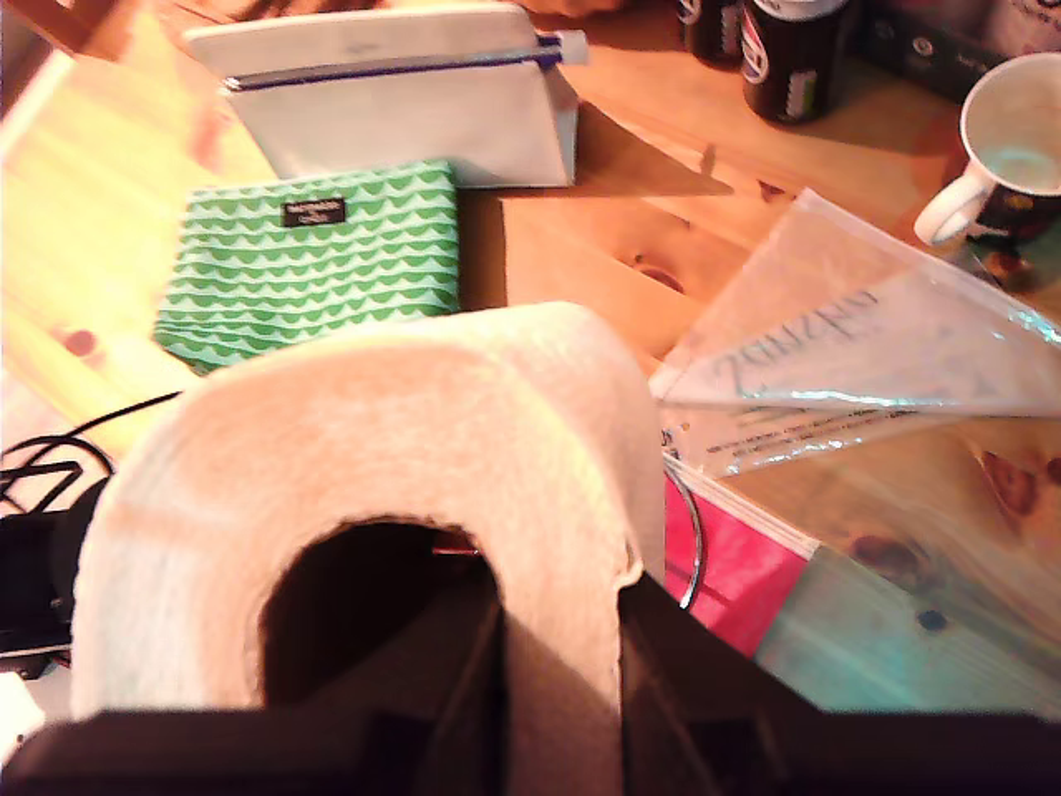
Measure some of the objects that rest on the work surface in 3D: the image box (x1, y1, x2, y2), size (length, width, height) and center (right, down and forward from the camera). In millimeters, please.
1. green patterned pouch: [154, 161, 459, 373]; [218, 143, 54]; [-154, -90, 543] mm

